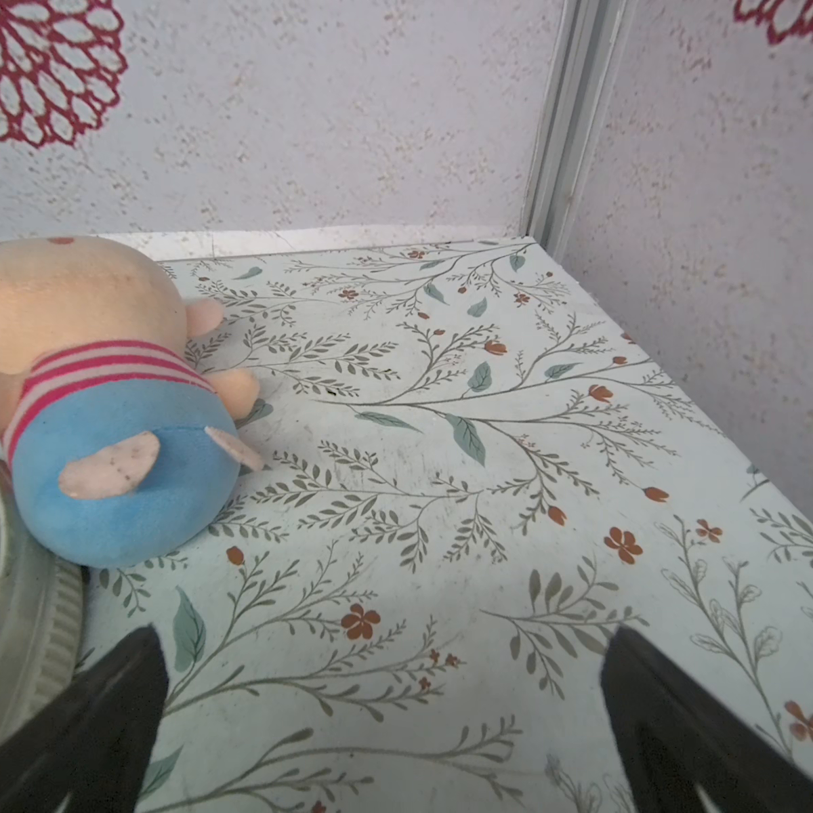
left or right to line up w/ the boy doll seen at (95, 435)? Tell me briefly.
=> Going by the photo, left.
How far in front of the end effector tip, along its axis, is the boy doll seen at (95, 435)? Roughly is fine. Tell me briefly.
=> Roughly 0.07 meters.
